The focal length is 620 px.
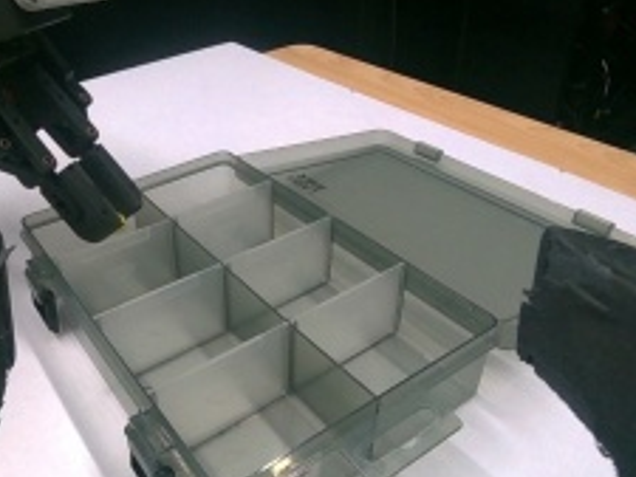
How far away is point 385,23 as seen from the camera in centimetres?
149.3

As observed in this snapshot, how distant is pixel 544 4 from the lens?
143.5 cm

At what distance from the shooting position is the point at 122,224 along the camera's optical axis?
0.299 metres

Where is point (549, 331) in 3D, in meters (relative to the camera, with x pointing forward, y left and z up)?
(0.095, -0.033, -0.013)

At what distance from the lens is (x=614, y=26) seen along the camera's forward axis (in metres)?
1.786

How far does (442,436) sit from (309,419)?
6.1 centimetres

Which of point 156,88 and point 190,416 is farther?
point 156,88

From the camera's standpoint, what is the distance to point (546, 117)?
1.557 meters

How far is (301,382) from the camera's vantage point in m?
0.254

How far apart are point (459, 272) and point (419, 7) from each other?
1.347 meters

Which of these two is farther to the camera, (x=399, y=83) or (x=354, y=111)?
(x=399, y=83)

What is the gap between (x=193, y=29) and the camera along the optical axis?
3.617 feet

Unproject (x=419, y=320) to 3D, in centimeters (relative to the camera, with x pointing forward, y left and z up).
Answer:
(28.9, -4.4, -3.7)

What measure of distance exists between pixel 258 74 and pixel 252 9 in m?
0.672

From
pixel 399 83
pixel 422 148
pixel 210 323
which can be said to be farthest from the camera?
pixel 399 83

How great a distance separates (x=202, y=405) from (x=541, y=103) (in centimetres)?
148.1

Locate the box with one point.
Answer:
[241,472]

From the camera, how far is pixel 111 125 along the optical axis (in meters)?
0.497
